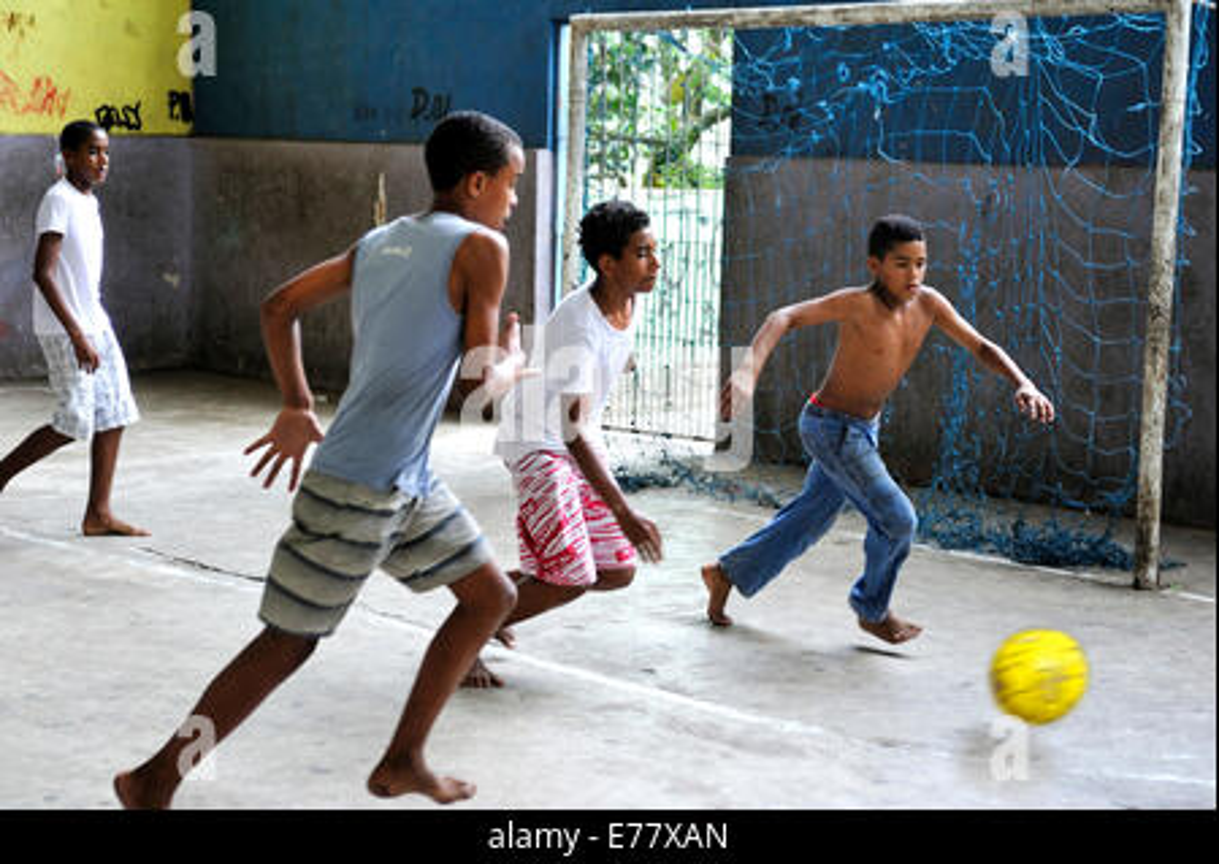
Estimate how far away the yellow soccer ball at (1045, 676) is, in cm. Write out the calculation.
Edge pixels: (988, 676), (1089, 676)
Physical size: about 27.2 cm
Size in pixels = 1089 - 988 = 101 px
Focal length: about 1680 px
Depth = focal length * physical size / size in pixels = 1680 * 27.2 / 101 = 452.4 cm
